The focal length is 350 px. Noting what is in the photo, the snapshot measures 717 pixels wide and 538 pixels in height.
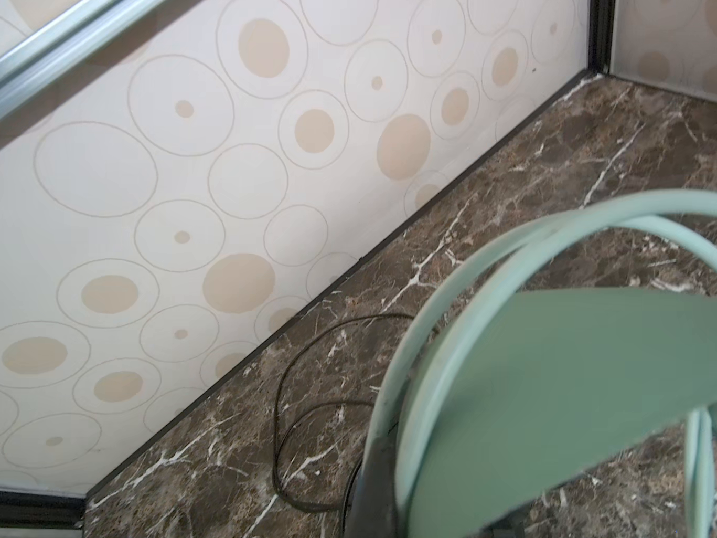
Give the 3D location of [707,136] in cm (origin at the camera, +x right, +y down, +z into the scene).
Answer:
(49.1, -17.5, 43.0)

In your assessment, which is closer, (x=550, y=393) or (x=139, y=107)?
(x=550, y=393)

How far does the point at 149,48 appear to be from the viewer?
14.98 inches

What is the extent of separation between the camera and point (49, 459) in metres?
0.599

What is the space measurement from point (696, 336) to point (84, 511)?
0.851m

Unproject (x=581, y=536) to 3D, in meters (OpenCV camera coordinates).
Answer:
(0.205, 0.229, 0.306)

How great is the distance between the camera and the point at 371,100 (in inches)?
20.04

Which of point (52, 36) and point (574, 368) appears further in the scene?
point (52, 36)

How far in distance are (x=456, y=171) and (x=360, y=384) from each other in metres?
0.395

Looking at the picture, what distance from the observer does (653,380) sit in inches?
2.48

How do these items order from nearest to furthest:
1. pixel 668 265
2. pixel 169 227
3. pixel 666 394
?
pixel 666 394 < pixel 668 265 < pixel 169 227

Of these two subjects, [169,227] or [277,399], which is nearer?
[169,227]

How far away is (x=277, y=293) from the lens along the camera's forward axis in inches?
24.46

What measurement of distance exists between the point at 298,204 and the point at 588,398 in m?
0.517

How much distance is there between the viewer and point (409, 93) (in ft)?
1.725

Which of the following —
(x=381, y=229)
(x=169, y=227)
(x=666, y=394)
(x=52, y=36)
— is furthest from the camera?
(x=381, y=229)

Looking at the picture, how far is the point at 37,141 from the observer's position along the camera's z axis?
1.274 feet

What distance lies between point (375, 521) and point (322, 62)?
0.488 metres

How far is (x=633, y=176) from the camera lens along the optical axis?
17.89 inches

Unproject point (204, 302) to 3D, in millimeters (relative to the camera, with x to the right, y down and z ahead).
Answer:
(-228, 46, 571)

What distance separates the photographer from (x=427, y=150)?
596 millimetres

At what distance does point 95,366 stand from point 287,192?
1.146 ft

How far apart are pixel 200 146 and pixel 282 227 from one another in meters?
0.155
